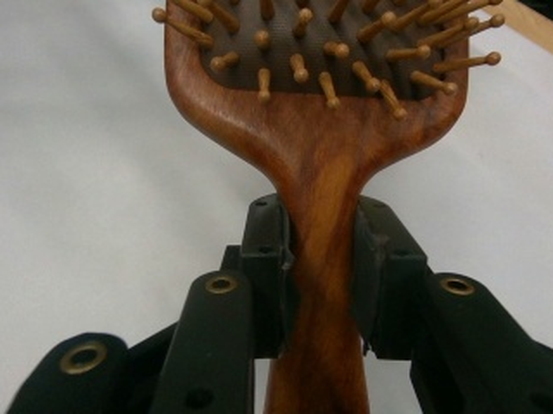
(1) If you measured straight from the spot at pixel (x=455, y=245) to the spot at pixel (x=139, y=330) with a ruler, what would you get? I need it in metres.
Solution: 0.179
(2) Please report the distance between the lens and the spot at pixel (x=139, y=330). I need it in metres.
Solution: 0.178
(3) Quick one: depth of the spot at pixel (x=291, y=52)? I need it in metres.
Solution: 0.081
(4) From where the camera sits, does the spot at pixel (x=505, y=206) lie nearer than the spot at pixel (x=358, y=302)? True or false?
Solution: False
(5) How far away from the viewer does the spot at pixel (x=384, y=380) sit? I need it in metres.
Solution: 0.178
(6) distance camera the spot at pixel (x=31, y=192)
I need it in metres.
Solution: 0.209
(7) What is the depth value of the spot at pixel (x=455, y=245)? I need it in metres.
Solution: 0.220
